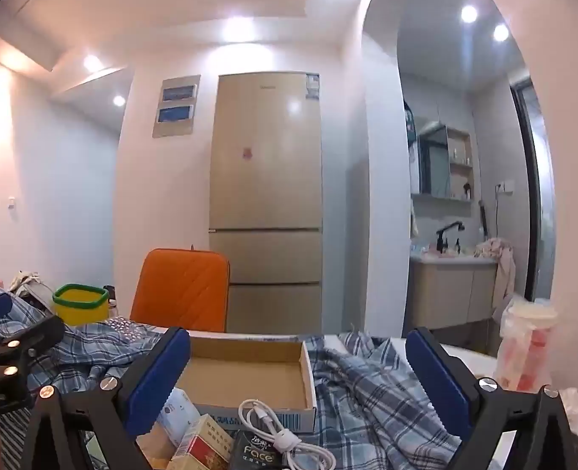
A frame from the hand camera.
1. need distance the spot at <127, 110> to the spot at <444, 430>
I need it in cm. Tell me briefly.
The distance from the spot at <127, 110> to the spot at <444, 430> is 237.1 centimetres.
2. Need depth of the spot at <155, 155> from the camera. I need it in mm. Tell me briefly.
Looking through the camera, the spot at <155, 155> is about 1628 millimetres away.
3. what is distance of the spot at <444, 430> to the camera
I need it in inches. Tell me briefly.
From the lens, the spot at <444, 430> is about 6.9 inches away.
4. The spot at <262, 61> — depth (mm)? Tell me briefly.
In camera coordinates, the spot at <262, 61> has a depth of 1656 millimetres.
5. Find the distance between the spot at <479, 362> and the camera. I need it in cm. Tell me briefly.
The spot at <479, 362> sits 34.2 centimetres from the camera.
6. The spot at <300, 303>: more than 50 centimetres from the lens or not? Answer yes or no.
yes
